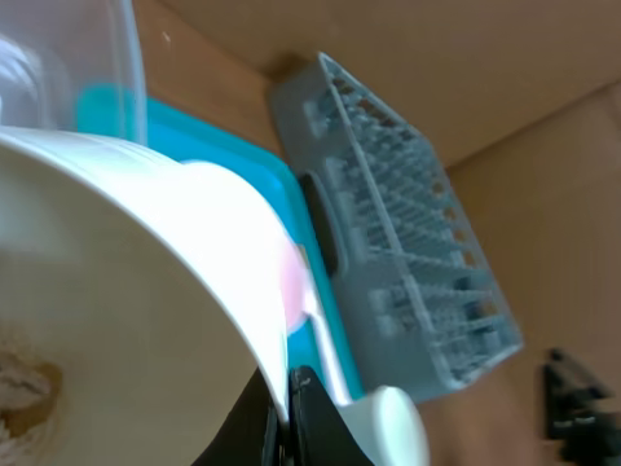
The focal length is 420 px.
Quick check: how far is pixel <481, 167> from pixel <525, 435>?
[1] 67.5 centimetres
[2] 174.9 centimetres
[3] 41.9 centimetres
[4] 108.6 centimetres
[1] 67.5 centimetres
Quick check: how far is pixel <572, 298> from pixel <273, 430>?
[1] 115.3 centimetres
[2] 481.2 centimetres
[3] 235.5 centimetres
[1] 115.3 centimetres
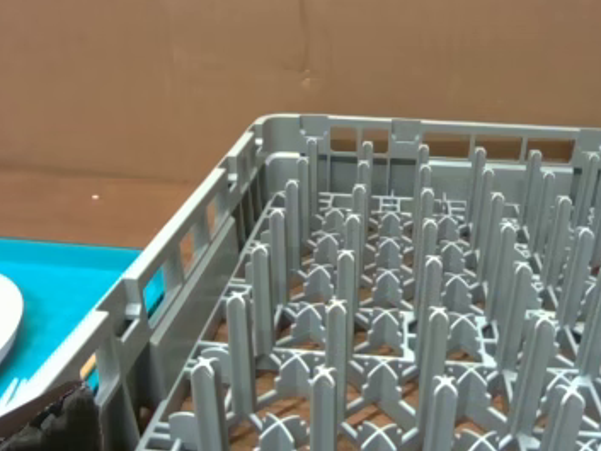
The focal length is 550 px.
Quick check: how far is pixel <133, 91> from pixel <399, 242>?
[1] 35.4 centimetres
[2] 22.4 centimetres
[1] 35.4 centimetres
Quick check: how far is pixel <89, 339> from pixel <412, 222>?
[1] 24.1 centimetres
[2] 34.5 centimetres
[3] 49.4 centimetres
[2] 34.5 centimetres
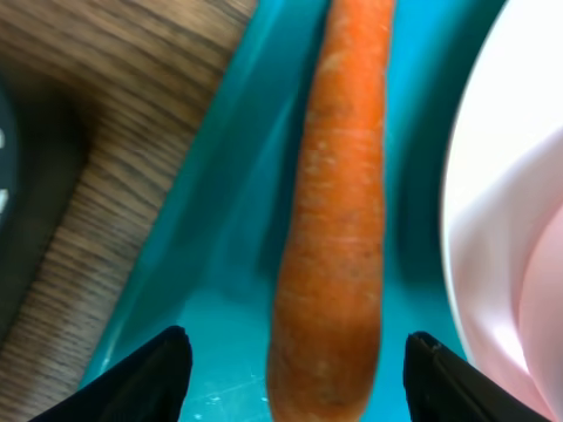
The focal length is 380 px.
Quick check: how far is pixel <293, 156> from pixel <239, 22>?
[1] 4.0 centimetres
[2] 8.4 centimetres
[1] 4.0 centimetres
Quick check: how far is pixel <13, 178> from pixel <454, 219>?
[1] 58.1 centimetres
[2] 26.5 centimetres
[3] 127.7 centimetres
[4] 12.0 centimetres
[4] 12.0 centimetres
